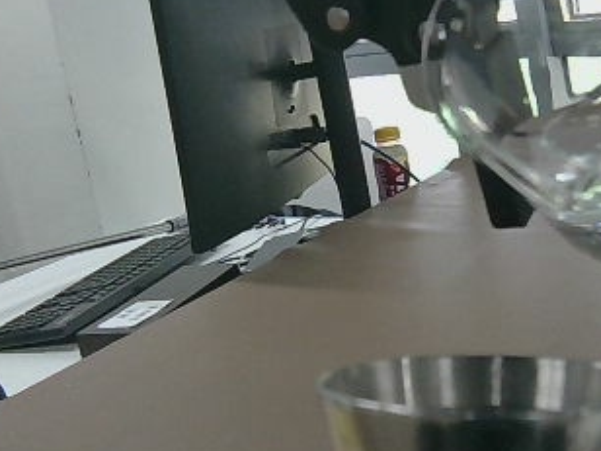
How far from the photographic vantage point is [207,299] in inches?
36.62

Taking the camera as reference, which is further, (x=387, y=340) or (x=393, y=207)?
(x=393, y=207)

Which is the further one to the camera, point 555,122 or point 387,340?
point 387,340

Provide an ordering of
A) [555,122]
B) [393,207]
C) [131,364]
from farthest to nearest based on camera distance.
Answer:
[393,207] → [131,364] → [555,122]

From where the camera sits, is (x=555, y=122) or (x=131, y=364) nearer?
(x=555, y=122)

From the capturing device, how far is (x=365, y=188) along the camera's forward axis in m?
1.201

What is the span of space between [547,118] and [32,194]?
100.88 inches

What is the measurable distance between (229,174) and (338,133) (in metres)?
0.197

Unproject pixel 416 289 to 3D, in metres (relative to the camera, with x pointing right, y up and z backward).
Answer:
(0.108, -0.060, -0.837)

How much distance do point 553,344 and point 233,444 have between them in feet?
0.801

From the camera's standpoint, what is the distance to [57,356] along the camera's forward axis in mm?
1142

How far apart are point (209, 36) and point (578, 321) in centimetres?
53.6

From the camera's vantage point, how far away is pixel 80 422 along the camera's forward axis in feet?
2.249

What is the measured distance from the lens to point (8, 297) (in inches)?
57.99

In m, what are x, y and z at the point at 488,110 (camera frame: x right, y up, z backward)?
(0.033, 0.020, -0.157)

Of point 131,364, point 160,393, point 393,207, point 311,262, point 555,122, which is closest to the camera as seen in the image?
point 555,122

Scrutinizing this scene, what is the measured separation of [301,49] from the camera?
4.111ft

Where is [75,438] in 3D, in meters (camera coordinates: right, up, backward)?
(-0.157, -0.150, -0.661)

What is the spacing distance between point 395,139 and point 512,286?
0.595 meters

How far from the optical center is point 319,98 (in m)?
1.302

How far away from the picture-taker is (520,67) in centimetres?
15.3

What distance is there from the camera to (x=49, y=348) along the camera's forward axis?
3.850 ft

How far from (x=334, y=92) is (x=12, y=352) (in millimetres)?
520
